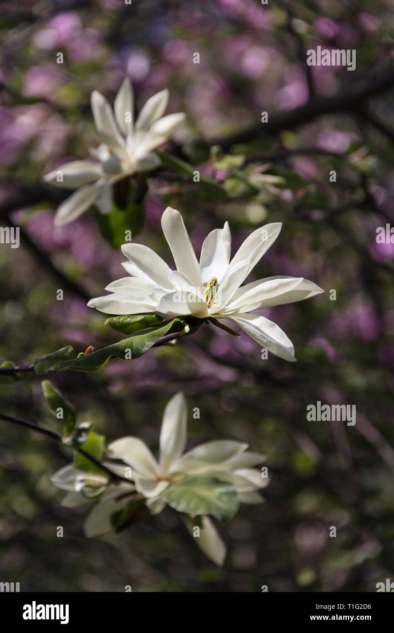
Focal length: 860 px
Lengthwise, the green leaf seen at [106, 353] comes in at around 6.7 centimeters.
The distance between the lens and the curved white petal seen at [273, 293] is 39.3 centimeters.
